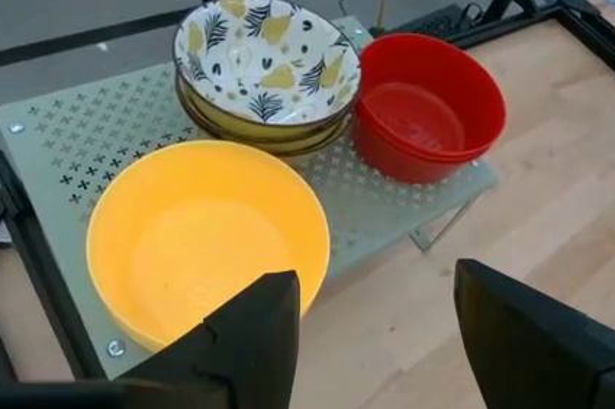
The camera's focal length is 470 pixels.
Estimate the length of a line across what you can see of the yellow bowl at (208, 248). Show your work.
Actual size: about 11.8 cm
Edges: (87, 266), (322, 209)
Size in the image = sqrt((322 - 87)^2 + (266 - 209)^2) = 242 px
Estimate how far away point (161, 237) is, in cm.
25.2
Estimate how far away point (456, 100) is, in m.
0.392
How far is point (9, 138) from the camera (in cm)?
31.1
